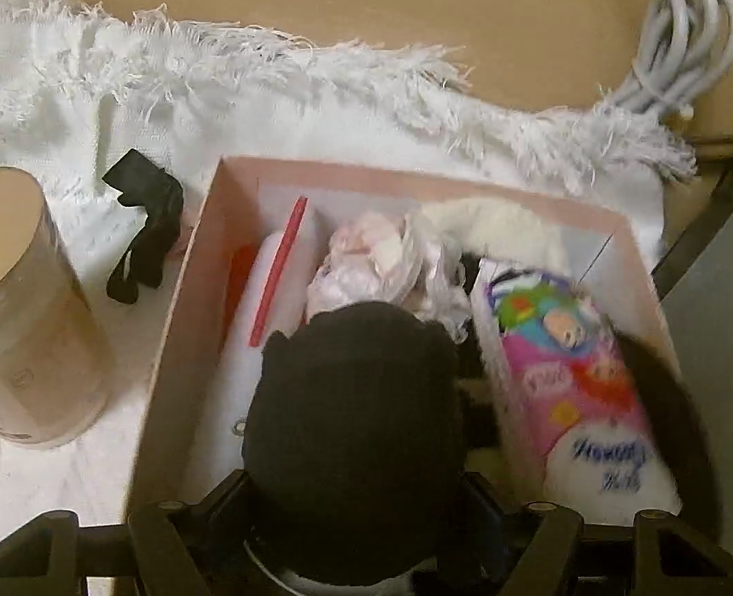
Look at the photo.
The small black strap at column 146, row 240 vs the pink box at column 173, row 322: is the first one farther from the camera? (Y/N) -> Y
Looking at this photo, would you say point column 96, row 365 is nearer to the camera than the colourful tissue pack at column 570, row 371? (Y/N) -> N
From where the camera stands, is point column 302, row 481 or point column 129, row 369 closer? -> point column 302, row 481
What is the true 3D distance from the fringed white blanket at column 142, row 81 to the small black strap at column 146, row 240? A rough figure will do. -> around 9 centimetres
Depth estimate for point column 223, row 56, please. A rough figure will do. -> around 25 centimetres
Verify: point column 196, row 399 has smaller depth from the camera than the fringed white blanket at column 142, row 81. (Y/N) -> Y
